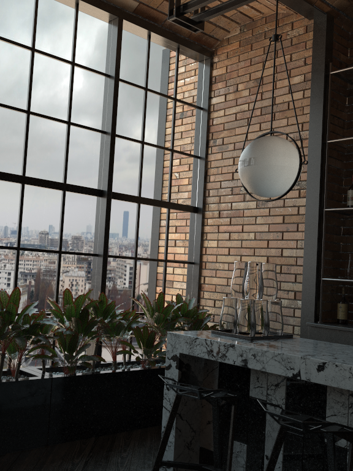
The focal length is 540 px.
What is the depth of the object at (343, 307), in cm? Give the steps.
Edges: (343, 287), (342, 324)
Real size ~ 30.2 cm
Size in pixels = sqrt((343 - 342)**2 + (324 - 287)**2) = 37 px
Distance from the camera = focal length * real size / size in pixels = 540 * 30.2 / 37 = 440.8 cm
